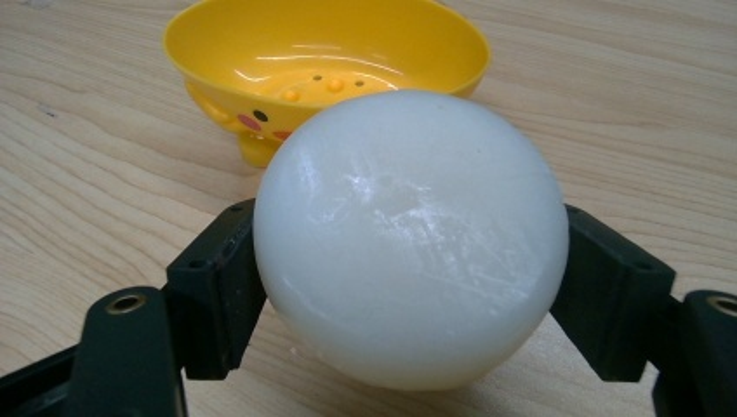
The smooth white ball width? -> ~57 mm
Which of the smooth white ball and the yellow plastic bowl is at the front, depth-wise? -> the smooth white ball
